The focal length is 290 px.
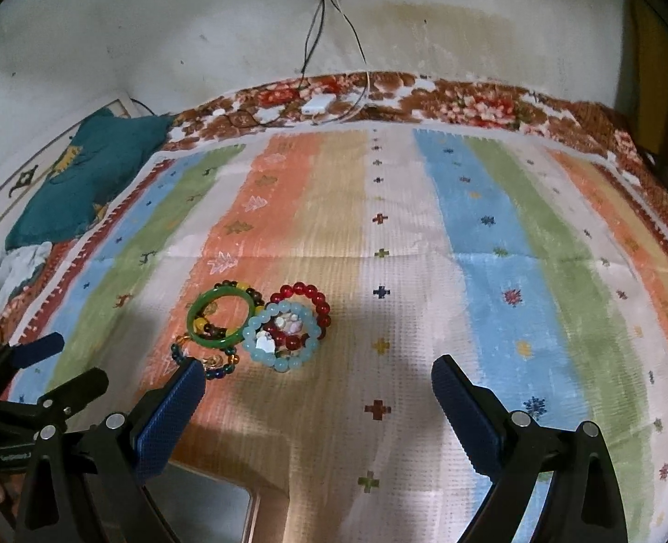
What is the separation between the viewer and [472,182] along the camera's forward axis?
405mm

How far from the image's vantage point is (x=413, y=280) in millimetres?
283

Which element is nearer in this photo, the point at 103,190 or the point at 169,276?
the point at 169,276

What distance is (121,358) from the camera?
24.5cm

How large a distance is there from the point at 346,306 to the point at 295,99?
2.567 feet

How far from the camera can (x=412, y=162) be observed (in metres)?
0.463

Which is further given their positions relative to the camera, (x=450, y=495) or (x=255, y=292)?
(x=255, y=292)

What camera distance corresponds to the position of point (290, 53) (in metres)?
0.751

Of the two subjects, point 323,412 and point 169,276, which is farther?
point 169,276

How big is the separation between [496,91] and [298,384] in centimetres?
96.9

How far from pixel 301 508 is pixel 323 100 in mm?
903

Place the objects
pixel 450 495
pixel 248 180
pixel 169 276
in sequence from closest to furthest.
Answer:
1. pixel 450 495
2. pixel 169 276
3. pixel 248 180

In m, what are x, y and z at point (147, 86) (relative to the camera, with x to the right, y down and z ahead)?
(-0.775, -0.798, 0.819)

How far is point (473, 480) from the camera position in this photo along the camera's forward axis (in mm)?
145

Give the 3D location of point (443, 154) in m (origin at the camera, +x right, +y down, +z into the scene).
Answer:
(0.209, -0.223, 0.481)

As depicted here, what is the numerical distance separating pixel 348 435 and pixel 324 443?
0.019 m

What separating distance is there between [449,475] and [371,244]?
9.87 inches

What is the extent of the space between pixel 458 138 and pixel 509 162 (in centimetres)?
13.2

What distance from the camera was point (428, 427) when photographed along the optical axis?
0.181m

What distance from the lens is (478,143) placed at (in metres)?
0.516

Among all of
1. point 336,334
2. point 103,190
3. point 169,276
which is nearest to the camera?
point 336,334

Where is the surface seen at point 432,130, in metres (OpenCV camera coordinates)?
(0.227, -0.324, 0.570)

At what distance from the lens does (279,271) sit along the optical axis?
0.316m
